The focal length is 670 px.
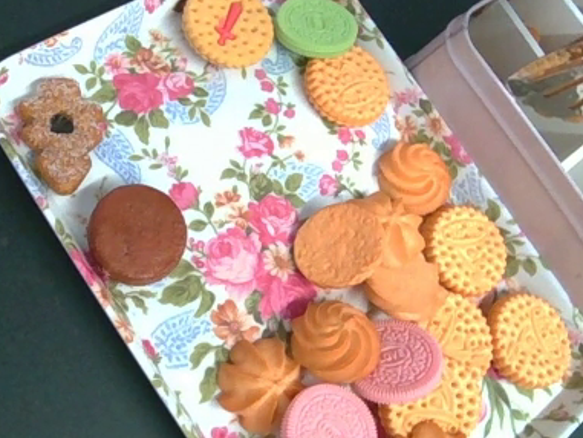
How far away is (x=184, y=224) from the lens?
294 mm

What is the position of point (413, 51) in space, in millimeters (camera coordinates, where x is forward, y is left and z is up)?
(410, -68, 97)

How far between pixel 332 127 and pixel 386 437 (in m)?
0.157

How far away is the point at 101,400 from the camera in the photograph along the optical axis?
0.905 feet

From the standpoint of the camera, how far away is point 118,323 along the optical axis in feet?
0.893

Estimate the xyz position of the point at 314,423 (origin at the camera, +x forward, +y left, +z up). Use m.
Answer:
(0.292, -0.008, -0.088)

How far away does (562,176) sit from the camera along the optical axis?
35.1 cm

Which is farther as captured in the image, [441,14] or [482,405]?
[441,14]

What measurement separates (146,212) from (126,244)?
18 mm

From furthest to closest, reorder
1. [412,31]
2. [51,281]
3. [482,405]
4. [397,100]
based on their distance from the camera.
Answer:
[412,31] → [397,100] → [482,405] → [51,281]

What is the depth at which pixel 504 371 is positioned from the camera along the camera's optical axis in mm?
359

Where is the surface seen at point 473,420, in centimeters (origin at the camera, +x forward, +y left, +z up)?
(33.4, -8.3, -9.5)

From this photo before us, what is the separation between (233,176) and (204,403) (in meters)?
0.110

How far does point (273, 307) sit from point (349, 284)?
3.7cm

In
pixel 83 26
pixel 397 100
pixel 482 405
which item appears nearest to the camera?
pixel 83 26

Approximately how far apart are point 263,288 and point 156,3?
152mm

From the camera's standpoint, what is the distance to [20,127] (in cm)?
28.8

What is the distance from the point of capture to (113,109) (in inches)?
12.35

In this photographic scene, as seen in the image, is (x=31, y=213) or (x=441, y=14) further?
(x=441, y=14)

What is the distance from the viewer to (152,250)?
284 millimetres

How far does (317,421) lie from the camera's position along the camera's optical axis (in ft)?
0.961

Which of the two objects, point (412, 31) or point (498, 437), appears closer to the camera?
point (498, 437)

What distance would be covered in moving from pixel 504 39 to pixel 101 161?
0.223 m
